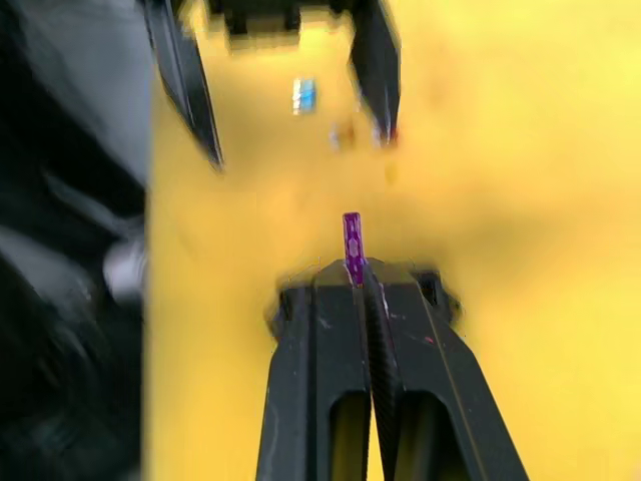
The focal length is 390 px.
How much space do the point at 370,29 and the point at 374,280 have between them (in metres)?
0.137

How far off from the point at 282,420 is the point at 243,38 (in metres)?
0.178

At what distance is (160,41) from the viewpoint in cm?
15.2

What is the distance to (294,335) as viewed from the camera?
0.068m

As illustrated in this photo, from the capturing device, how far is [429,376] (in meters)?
0.061

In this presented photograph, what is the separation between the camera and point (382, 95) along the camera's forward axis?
0.549ft

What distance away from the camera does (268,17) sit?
0.178 metres

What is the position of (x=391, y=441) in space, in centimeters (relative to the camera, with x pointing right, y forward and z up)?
(1.2, 6.4, -3.3)

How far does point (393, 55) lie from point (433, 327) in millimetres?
139

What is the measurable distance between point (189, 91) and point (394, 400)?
0.449ft

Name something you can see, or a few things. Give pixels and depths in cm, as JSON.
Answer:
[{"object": "purple fuse", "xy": [351, 246], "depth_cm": 10.6}]

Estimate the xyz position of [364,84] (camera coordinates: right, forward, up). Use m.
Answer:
(0.020, 0.179, 0.071)

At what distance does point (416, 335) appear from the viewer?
0.067m

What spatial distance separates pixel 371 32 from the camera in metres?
0.172

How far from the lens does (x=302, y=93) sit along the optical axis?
12.61 inches
